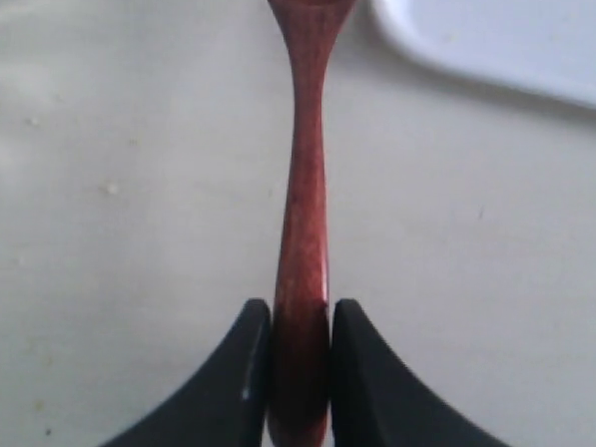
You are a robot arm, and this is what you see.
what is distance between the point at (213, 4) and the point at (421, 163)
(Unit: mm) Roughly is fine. Around 100mm, point to point.
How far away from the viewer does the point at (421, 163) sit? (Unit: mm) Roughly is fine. Around 171mm.
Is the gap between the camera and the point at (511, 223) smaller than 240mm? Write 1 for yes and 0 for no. 1
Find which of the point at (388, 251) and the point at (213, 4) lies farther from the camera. The point at (213, 4) is farther.
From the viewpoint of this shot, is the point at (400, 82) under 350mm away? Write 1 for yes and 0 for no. 1
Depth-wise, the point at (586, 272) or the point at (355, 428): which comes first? The point at (355, 428) sits closer.
